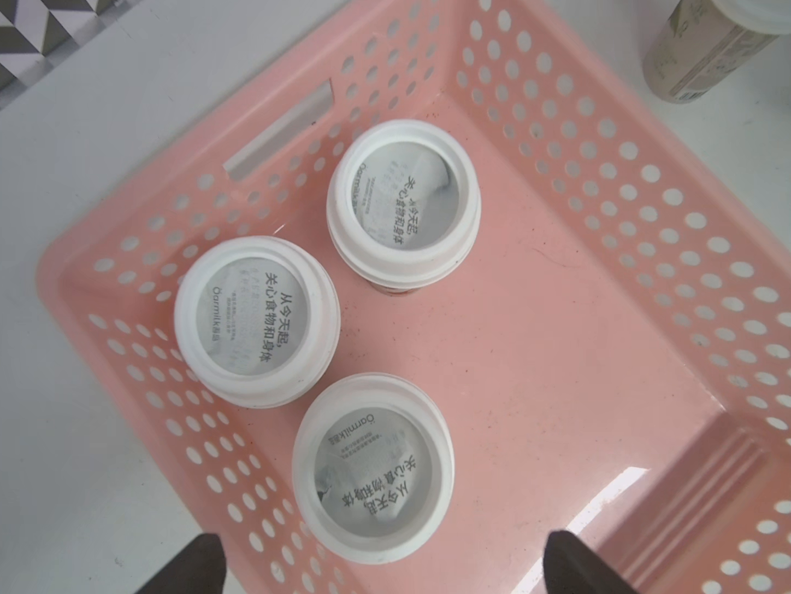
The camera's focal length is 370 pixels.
> left or right to line up w/ the pink basket at column 632, row 209? Tell me briefly.
Confirmed: right.
> The pink basket at column 632, row 209 relative to the end effector axis, up/down, as seen from the wrist camera (centimeters)? Tell me briefly.
Offset is 5.2 centimetres up.
> What is the depth gap between the gripper fingertips and the pink basket at column 632, row 209, along the approach direction only (centimeters)? Tell me briefly.
Roughly 14.9 centimetres.
